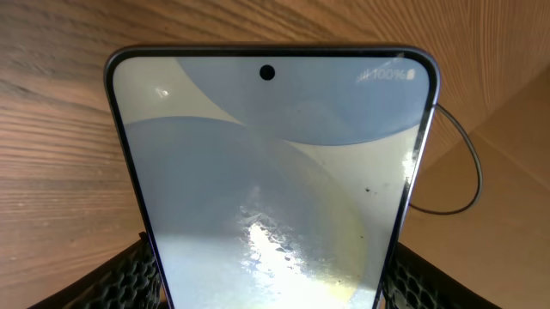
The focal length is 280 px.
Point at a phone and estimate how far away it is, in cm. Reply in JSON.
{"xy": [273, 132], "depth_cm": 6.7}
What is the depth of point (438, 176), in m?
0.809
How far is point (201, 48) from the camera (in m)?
0.059
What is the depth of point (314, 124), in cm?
6.6
